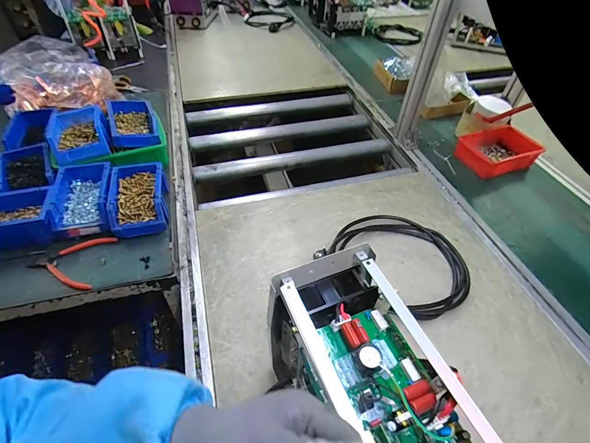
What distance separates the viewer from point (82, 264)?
2.088 ft

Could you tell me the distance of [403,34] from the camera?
1631 millimetres

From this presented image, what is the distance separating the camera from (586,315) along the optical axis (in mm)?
615

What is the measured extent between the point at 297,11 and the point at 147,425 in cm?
213.1

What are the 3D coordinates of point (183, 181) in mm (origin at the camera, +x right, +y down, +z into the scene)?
(-290, -104, 850)

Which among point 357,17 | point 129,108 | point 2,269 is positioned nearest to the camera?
point 2,269

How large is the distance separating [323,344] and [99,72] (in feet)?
3.47

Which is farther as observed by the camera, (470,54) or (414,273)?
(470,54)

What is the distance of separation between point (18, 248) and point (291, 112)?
88.2 centimetres

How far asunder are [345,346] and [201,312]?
0.32 m

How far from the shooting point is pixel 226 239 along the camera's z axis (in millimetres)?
706

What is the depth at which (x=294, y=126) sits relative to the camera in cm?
107.5

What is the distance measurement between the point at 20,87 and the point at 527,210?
1.41m

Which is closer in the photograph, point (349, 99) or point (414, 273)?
point (414, 273)

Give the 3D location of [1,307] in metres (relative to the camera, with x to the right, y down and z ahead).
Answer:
(-0.504, 0.147, 0.562)

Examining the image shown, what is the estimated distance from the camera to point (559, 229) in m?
0.77

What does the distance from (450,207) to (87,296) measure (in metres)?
0.80

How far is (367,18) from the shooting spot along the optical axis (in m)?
1.54

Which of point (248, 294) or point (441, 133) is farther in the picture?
point (441, 133)

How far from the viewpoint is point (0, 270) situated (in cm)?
61.9

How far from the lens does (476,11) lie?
1.42 metres

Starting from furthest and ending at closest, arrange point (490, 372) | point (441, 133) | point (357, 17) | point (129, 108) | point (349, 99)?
point (357, 17), point (349, 99), point (441, 133), point (129, 108), point (490, 372)

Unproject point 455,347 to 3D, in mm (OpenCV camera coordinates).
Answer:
(274, 214, 557)
